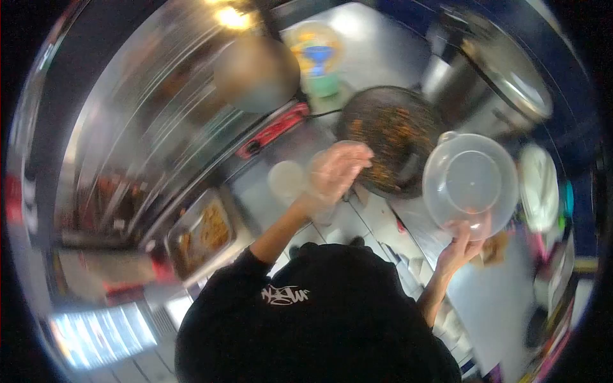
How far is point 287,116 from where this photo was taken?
1.740 feet

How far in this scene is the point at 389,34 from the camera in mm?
636

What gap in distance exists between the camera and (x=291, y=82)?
1.907 feet

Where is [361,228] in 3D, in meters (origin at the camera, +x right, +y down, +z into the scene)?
(0.361, 0.256, 1.280)

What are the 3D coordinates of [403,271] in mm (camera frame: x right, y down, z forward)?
(644, 549, 1130)

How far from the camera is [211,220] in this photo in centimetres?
59.4

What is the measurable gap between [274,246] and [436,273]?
306 millimetres

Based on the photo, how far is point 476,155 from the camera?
22.7cm

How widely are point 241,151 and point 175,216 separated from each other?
31.4 centimetres

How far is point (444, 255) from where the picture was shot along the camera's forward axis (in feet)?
0.91

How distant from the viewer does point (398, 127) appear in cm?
51.3

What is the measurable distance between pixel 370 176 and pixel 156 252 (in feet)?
2.76

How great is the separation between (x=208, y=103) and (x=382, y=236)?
1.20m

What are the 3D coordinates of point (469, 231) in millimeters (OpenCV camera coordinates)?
(268, 68, 239)

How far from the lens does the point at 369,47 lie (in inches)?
24.92

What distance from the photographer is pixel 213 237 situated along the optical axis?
0.57 metres
